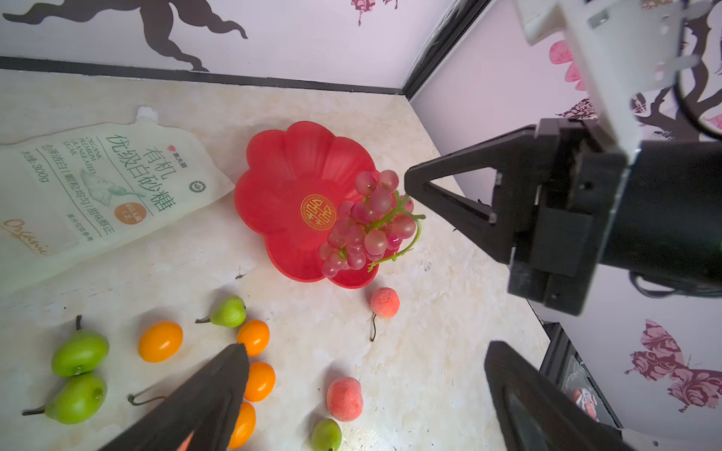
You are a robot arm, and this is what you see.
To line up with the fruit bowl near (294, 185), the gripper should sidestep left.
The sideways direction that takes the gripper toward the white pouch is left.
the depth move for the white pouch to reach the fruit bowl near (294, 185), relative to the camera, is farther
